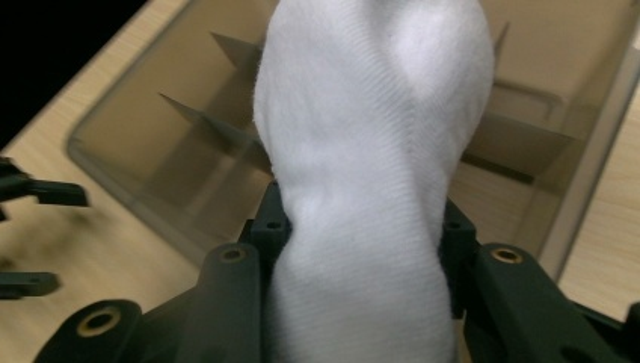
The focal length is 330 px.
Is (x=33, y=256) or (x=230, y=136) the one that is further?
(x=33, y=256)

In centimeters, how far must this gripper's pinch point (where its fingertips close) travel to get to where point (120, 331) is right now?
7.5

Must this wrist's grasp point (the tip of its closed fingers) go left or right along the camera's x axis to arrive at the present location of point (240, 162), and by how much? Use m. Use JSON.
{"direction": "left", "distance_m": 0.064}

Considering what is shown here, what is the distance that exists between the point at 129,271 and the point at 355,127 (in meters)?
0.274

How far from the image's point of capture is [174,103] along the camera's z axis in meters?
0.280

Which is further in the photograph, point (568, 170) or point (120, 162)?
point (120, 162)

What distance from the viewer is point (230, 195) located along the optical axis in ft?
0.775

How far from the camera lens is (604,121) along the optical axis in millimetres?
139

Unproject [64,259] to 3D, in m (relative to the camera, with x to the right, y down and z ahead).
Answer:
(-0.234, 0.072, 0.298)

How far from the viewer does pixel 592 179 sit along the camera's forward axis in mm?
131

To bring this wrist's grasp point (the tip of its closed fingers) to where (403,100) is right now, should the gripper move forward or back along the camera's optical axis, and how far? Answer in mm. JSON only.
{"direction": "back", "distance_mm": 44}

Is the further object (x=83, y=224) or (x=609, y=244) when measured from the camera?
(x=83, y=224)

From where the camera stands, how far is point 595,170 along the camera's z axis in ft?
0.434

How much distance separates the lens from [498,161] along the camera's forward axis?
0.712 feet

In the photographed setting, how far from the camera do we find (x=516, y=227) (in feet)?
0.660

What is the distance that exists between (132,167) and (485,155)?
27.6 centimetres

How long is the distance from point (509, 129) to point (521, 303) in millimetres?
161

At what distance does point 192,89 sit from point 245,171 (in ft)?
0.385

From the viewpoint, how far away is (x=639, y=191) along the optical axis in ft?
0.637

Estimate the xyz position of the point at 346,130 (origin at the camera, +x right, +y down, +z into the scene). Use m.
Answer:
(0.006, -0.011, 0.071)

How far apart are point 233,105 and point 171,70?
0.207ft

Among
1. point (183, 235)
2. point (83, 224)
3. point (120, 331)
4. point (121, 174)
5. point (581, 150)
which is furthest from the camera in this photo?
point (83, 224)

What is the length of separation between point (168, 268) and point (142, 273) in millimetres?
25

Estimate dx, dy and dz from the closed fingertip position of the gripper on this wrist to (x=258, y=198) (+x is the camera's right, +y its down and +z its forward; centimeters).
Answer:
(-5.8, 0.8, 15.2)

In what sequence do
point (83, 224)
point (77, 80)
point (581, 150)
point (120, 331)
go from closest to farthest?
point (120, 331) < point (581, 150) < point (83, 224) < point (77, 80)

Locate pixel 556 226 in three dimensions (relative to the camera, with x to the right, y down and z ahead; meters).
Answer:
(0.093, 0.018, 0.128)

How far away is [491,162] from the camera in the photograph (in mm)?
222
